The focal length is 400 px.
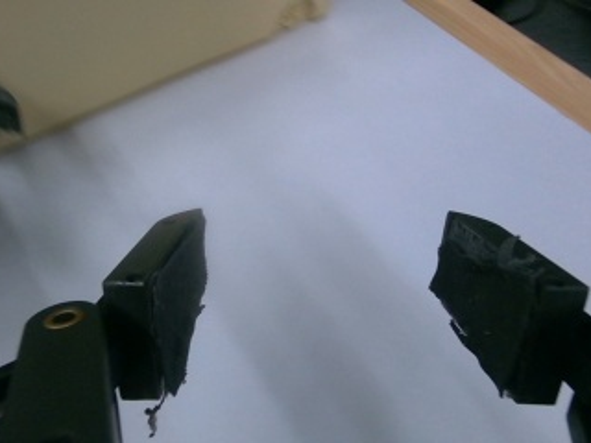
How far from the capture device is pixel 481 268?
0.085 metres

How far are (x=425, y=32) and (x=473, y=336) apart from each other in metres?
0.380

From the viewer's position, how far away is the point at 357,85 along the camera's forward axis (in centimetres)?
34.7

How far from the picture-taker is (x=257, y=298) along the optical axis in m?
0.248

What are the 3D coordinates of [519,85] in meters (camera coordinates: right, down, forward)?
(0.201, -0.122, 0.366)

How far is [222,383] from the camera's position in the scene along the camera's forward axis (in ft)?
0.729

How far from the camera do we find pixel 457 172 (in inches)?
12.23

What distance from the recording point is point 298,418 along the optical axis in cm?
21.8

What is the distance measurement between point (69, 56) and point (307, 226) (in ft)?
0.626

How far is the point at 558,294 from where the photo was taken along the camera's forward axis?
70 millimetres

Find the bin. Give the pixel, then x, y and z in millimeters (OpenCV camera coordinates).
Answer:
[93,47], at (-134, -115, 259)

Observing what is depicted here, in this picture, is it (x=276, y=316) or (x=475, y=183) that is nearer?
(x=276, y=316)

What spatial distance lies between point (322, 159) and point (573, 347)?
244mm

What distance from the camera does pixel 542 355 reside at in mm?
74

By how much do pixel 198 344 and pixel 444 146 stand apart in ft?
0.776

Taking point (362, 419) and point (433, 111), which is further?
point (433, 111)

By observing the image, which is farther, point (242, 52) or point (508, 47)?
point (508, 47)

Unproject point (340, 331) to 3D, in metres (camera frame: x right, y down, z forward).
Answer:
(0.027, 0.066, 0.243)
